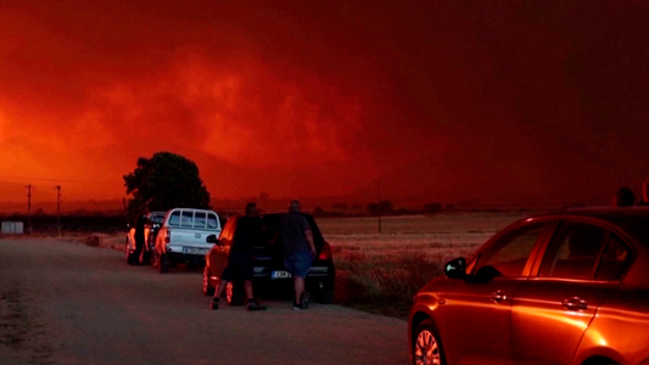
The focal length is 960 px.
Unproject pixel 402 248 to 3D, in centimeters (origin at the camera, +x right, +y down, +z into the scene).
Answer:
(410, 350, 5068)

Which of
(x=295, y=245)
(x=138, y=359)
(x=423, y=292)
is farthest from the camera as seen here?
(x=295, y=245)

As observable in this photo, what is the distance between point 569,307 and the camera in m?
6.84

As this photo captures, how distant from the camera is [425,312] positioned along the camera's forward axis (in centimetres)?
929

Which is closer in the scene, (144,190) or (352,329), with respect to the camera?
(352,329)

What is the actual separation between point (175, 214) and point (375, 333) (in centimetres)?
1892

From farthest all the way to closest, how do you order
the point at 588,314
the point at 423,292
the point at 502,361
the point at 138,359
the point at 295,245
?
the point at 295,245
the point at 138,359
the point at 423,292
the point at 502,361
the point at 588,314

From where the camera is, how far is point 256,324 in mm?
14790

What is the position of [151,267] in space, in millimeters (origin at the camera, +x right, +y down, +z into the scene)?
(-5813, 2846, 32326)

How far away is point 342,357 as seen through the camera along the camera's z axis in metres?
11.3

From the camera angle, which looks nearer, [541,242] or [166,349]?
[541,242]

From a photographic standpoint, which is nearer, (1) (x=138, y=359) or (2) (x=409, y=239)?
(1) (x=138, y=359)

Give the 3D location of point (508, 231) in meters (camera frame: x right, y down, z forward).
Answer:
(1.58, 0.43, 8.30)

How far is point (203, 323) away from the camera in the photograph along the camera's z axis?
1499 centimetres

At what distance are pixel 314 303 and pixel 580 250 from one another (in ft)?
37.2

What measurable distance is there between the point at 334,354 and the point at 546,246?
457cm

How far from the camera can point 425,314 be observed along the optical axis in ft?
30.9

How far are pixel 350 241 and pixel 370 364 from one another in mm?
56885

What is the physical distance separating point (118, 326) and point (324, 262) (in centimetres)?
457

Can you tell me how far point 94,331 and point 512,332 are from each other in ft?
26.0

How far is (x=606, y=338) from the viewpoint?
6.36 metres

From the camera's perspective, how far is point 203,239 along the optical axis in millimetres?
28848

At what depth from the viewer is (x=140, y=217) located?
3419cm
